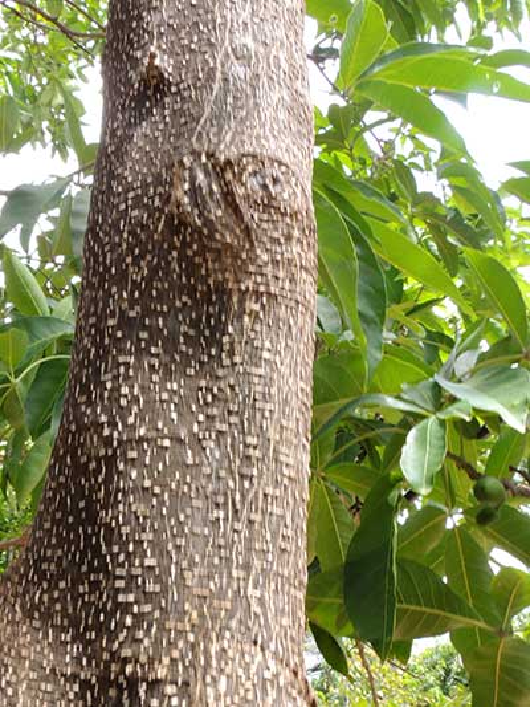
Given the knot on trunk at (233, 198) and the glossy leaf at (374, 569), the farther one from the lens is the glossy leaf.
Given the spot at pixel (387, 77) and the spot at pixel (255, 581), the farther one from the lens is the spot at pixel (387, 77).
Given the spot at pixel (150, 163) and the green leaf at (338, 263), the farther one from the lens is the green leaf at (338, 263).
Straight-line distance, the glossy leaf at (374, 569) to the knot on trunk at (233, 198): 50 cm.
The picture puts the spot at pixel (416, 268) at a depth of 167 cm.
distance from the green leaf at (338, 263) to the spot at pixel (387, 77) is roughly 25 cm
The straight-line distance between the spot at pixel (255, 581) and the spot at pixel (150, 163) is 37 cm.
